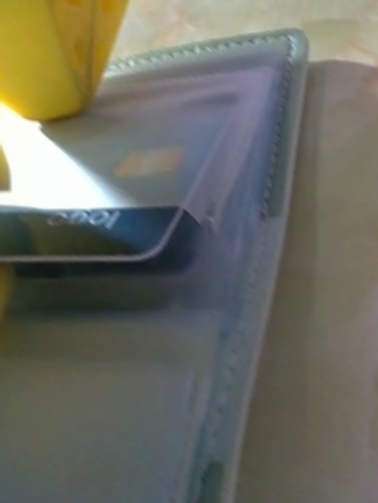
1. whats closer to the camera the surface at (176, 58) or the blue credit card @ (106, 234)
the blue credit card @ (106, 234)
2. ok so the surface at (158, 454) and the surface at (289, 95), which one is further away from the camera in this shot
the surface at (289, 95)
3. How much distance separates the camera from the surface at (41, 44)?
10.9 cm
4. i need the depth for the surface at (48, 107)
12.7 cm
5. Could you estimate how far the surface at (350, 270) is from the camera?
9.0 cm
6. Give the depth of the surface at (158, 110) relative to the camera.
12.6 cm
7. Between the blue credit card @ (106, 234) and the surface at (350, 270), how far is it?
3.9 cm
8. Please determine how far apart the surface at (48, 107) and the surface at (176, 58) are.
3.8 cm
